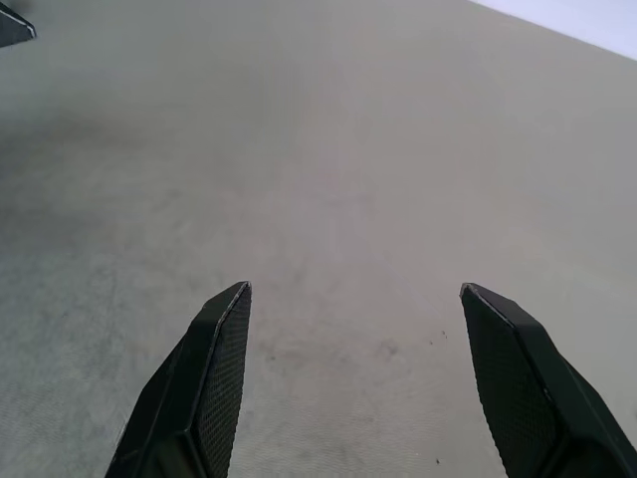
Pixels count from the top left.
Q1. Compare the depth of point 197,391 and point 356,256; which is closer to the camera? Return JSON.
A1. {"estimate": "point 197,391"}

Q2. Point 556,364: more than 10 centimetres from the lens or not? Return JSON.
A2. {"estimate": false}

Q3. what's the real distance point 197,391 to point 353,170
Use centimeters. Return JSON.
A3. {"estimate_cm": 20.6}

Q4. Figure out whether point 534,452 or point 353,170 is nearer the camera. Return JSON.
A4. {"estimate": "point 534,452"}

